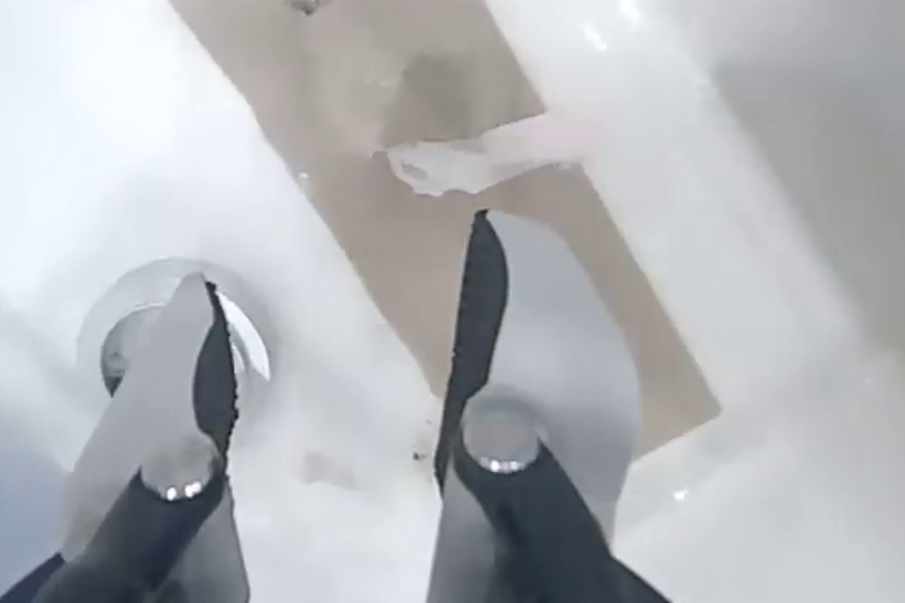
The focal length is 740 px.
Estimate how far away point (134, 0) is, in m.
0.17
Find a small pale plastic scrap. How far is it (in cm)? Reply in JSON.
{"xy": [483, 156], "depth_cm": 17.5}
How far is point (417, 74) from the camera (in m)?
0.17
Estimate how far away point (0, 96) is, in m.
0.17
